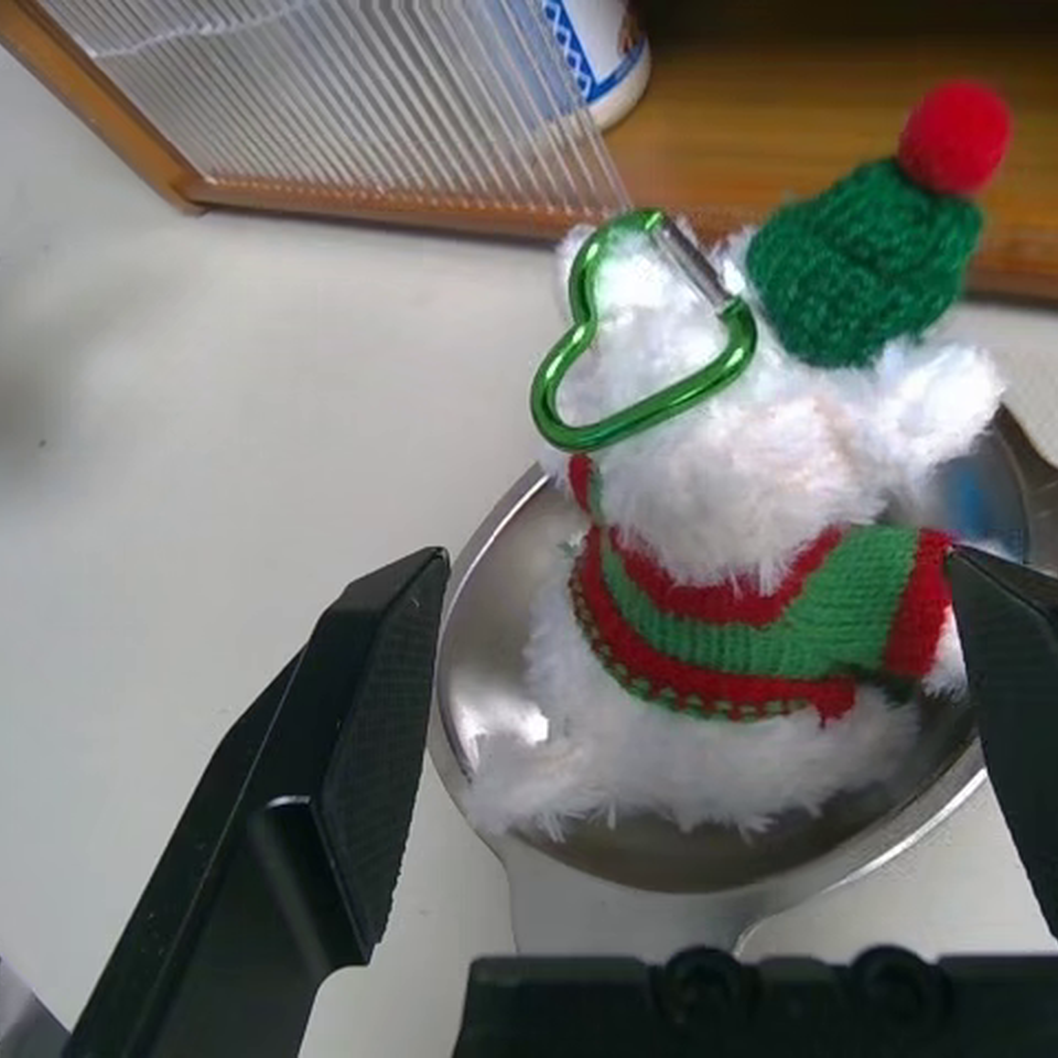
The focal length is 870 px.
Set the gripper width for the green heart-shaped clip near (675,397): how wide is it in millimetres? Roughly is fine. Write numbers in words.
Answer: thirty-eight millimetres
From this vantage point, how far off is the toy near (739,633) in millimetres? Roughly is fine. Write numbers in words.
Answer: one hundred fifty-seven millimetres
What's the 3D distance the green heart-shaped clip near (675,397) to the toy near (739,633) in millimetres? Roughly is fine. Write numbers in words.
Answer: forty-six millimetres
